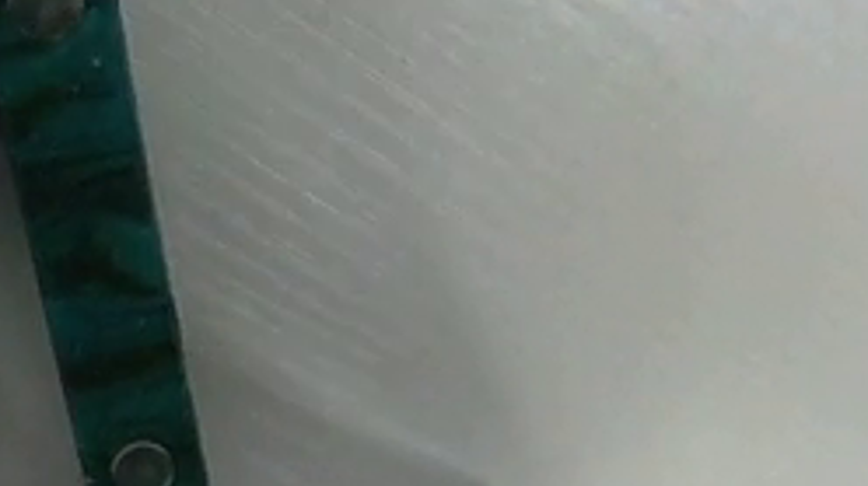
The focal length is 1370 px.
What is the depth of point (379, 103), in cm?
13.3
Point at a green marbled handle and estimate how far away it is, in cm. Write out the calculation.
Location: (110, 333)
Edge pixels: (64, 375), (180, 350)
Apparent size = sqrt((180 - 64)**2 + (375 - 350)**2) = 119 px
Actual size ~ 1.2 cm
Depth = focal length * actual size / apparent size = 1370 * 1.2 / 119 = 13.8 cm
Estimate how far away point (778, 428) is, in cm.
15.9
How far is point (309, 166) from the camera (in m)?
0.134
